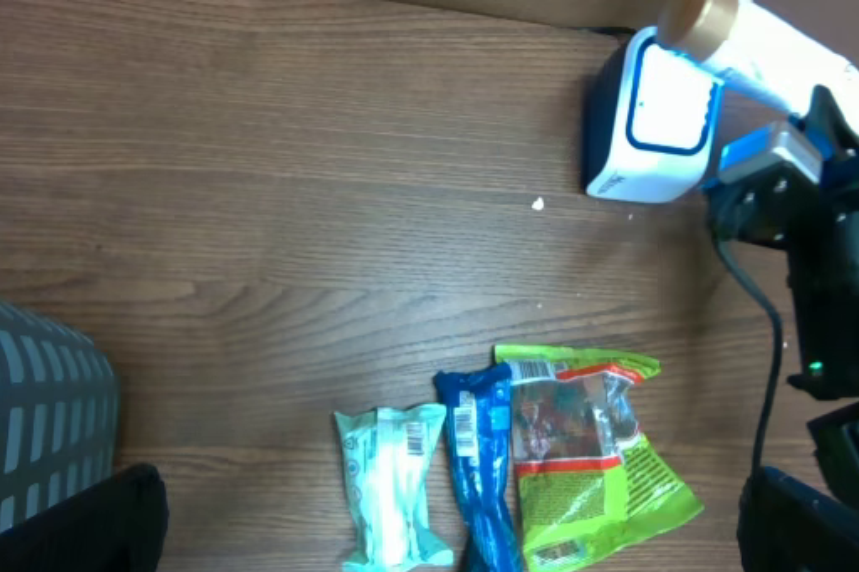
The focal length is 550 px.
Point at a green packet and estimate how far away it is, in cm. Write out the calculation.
Position in the image: (604, 497)
Endpoints: (557, 347), (618, 549)
Size in the image = √((618 - 557)² + (549 - 347)²) = 211 px
Physical size ≈ 16.3 cm
Depth = focal length · physical size / size in the image = 550 · 16.3 / 211 = 42.5 cm
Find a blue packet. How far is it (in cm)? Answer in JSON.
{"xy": [473, 393], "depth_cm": 42.4}
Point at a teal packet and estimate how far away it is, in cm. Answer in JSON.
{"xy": [388, 436], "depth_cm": 39.7}
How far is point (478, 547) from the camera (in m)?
0.402
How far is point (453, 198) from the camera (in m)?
0.464
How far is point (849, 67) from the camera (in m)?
0.376
